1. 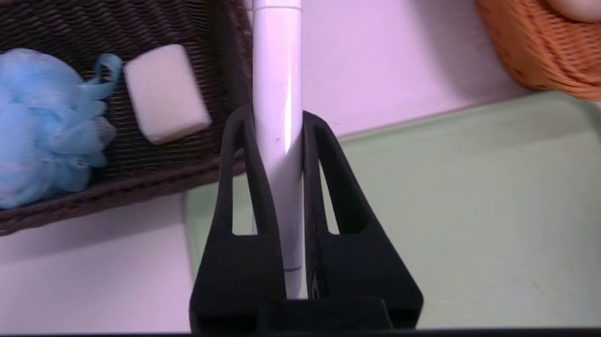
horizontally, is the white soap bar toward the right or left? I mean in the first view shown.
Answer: left
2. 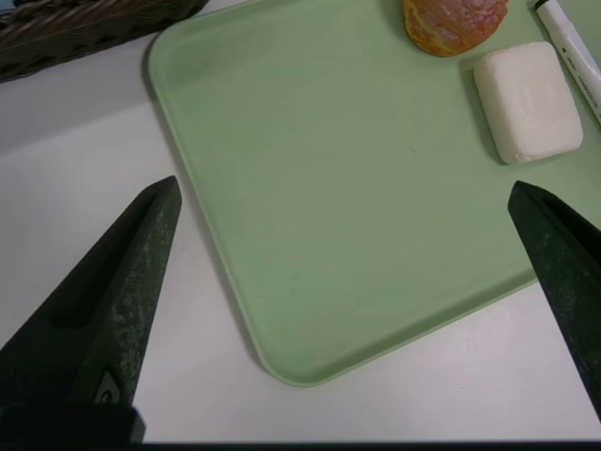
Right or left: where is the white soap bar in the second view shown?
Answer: right
